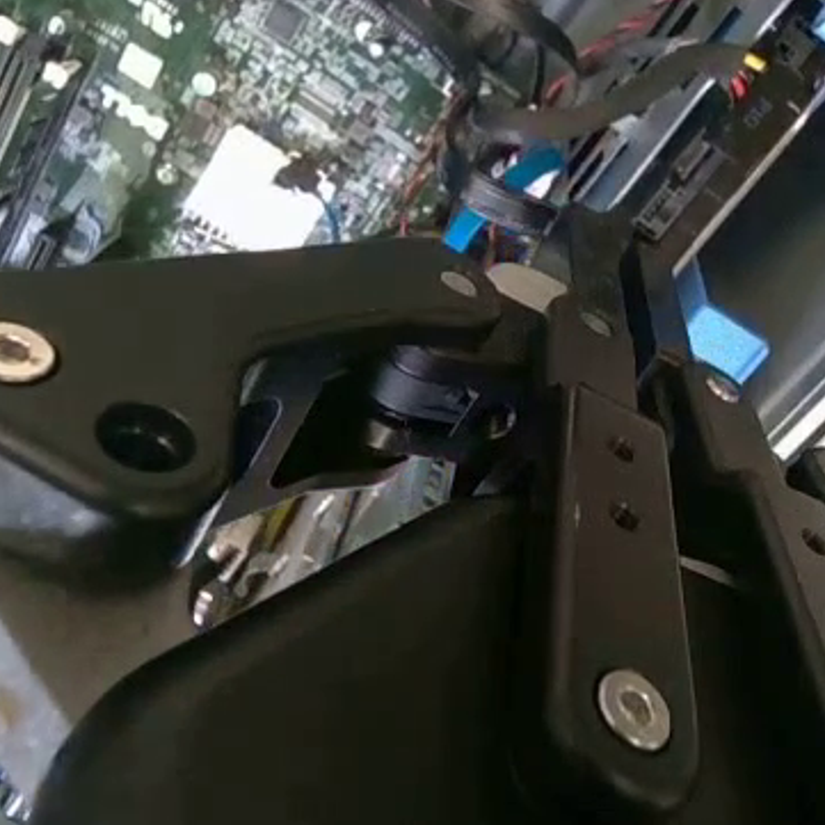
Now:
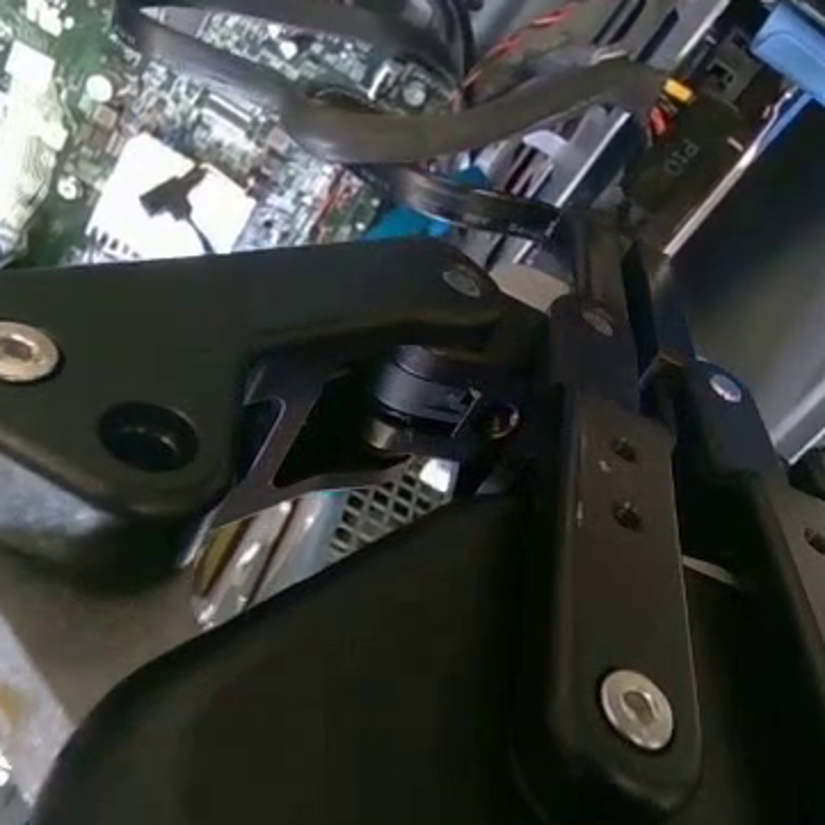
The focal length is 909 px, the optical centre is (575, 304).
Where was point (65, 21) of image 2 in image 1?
[175, 25]
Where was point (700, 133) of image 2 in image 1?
[773, 93]
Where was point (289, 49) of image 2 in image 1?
[375, 50]
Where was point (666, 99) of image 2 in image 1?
[745, 69]
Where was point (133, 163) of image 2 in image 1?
[231, 150]
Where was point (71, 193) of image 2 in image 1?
[168, 179]
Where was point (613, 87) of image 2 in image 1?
[706, 59]
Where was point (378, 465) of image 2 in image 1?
on the gripper
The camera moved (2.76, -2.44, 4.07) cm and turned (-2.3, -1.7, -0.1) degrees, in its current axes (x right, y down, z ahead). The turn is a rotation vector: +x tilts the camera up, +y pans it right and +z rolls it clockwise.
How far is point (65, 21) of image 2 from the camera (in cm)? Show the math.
In image 1: (175, 25)
Lens distortion: small
With the camera's turn undone = (175, 25) rotated by (2.3, 1.7, 0.1) degrees = (202, -12)
Shift in x = 202 - 65 = 137 px
Pixels from centre = 202 - 575 = -373 px
Depth = (focal length · move right - pixels from centre · move ahead) / shift = (909 · 2.76 - (-373) · 4.07) / 137 = (2508.84 - (-1518.11)) / 137 = 4026.95 / 137 = 29.4 cm
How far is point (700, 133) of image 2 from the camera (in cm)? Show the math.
In image 1: (773, 93)
Lens distortion: small
With the camera's turn undone = (773, 93) rotated by (2.3, 1.7, 0.1) degrees = (804, 53)
Shift in x = 804 - 700 = 104 px
Pixels from centre = 804 - 575 = 229 px
Depth = (focal length · move right - pixels from centre · move ahead) / shift = (909 · 2.76 - 229 · 4.07) / 104 = (2508.84 - 932.03) / 104 = 1576.81 / 104 = 15.2 cm
